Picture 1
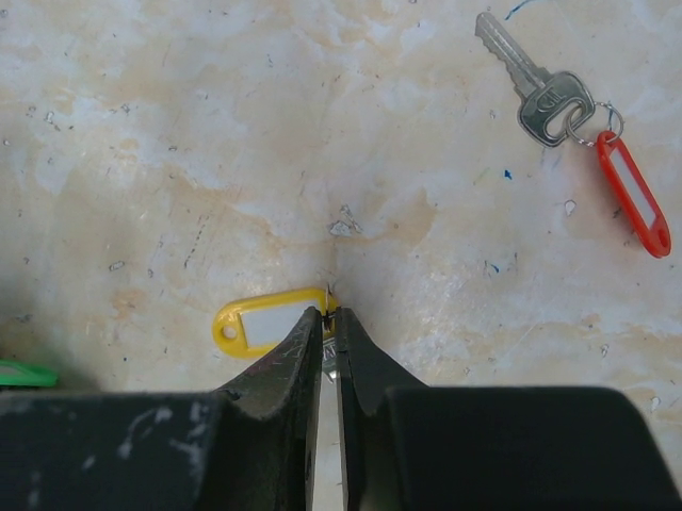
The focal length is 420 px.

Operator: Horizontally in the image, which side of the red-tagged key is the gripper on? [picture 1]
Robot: left
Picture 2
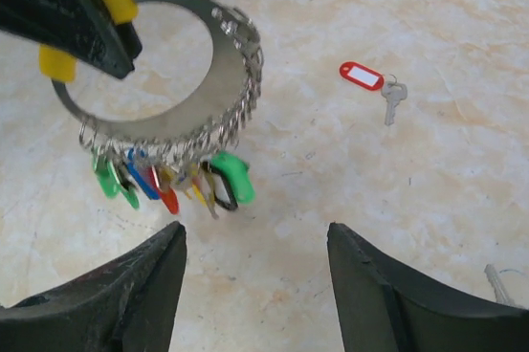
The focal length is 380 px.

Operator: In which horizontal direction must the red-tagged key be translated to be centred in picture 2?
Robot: left
